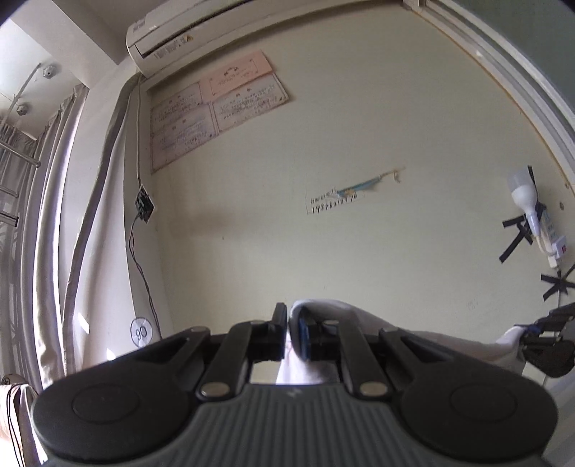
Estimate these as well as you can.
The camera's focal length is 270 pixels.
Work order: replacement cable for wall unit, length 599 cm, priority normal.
Which one's further back, the white wall-mounted air conditioner near 186,31 or the cream painted wall near 323,143?
Answer:
The white wall-mounted air conditioner.
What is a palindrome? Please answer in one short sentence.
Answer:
A palindrome is a word or phrase that reads the same forwards and backwards.
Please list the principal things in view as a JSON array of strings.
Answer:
["gripper", "wall", "air conditioner", "sheets on the wall", "hanging cable", "white fabric"]
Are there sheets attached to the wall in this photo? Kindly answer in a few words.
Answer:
Yes, there are.
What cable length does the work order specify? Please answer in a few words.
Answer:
599 cm
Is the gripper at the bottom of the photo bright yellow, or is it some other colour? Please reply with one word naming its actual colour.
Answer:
Black
